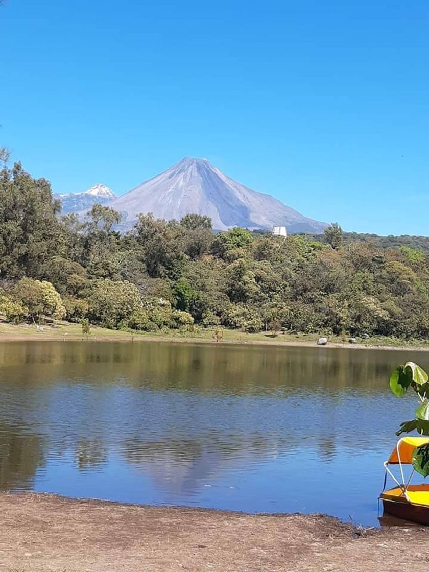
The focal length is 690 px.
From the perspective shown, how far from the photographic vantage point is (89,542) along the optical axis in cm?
941

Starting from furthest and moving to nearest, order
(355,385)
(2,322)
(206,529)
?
(2,322) → (355,385) → (206,529)

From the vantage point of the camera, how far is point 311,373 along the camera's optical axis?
41469 millimetres

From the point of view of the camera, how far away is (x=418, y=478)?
1566 centimetres

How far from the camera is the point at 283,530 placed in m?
10.8

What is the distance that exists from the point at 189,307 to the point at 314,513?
6343 cm

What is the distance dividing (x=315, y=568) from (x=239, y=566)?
38.1 inches

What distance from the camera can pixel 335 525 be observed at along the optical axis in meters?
11.5

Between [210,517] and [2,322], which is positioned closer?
[210,517]

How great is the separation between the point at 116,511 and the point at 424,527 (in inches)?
208

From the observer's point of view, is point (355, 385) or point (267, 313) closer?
point (355, 385)

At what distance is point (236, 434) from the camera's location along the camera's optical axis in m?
20.2

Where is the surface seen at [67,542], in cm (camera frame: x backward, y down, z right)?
(-933, 346, -198)

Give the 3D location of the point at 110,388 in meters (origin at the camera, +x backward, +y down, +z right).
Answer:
(-28.86, 4.30, -4.34)

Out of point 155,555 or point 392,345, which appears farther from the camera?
point 392,345

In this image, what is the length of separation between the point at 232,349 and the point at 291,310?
61.7 feet

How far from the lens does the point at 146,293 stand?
3051 inches

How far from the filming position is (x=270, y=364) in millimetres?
45312

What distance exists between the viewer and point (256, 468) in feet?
52.7

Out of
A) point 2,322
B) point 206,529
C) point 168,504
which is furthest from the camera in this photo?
point 2,322

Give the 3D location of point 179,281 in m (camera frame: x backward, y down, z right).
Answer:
(-77.00, -0.48, -3.90)

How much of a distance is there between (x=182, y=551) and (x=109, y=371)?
26633 mm

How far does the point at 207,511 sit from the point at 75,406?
12416mm
